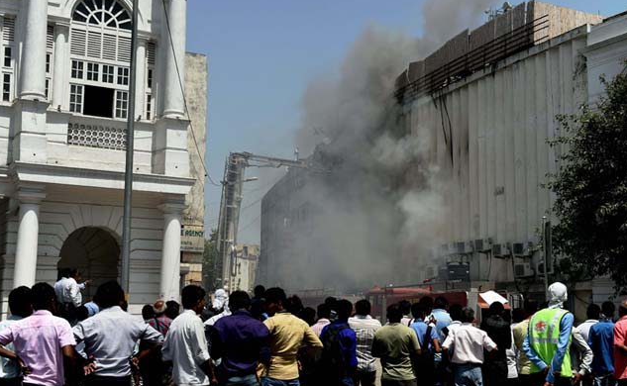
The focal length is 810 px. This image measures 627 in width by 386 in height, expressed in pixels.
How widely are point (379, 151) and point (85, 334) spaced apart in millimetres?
34387

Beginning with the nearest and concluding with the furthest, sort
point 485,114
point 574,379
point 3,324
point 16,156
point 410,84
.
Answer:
point 3,324 → point 574,379 → point 16,156 → point 485,114 → point 410,84

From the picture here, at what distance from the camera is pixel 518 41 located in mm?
33258

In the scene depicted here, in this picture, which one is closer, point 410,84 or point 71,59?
point 71,59

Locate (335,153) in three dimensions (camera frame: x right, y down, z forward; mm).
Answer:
(1152, -2068, 42625)

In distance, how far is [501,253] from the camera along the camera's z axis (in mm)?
31986

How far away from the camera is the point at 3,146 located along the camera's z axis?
807 inches

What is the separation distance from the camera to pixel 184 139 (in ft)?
71.0

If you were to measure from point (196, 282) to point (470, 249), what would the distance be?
14.0 metres

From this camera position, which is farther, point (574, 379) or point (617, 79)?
point (617, 79)

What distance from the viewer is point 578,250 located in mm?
22453

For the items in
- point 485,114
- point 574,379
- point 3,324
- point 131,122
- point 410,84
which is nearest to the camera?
point 3,324

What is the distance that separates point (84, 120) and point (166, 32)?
332cm

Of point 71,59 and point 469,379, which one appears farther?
point 71,59

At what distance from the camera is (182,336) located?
7.58 m

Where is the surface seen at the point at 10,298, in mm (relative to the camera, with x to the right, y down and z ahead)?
(-2522, 878, 6707)

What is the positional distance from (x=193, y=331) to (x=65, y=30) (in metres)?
15.7

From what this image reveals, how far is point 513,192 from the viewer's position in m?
32.0

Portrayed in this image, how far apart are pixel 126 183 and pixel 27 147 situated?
483 centimetres

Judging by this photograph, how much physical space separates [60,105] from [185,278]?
19683mm

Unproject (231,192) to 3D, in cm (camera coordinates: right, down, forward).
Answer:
(-476, -3, 4671)

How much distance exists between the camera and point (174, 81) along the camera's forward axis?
21630 mm

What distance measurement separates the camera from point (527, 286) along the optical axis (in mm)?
30504
